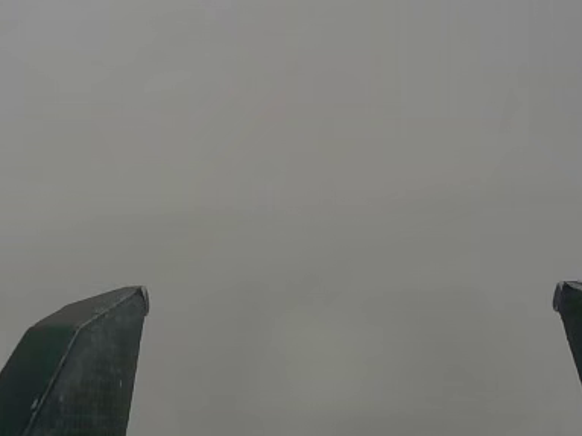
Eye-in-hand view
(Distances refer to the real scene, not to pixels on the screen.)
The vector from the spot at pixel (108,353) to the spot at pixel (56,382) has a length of 0.017m.
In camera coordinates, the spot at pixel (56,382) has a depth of 0.063m.
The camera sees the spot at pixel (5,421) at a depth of 0.058m.
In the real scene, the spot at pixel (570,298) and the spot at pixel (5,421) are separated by 0.084m, point to point.
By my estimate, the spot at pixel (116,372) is 0.083m from the camera.
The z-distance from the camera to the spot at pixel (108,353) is 0.080m.
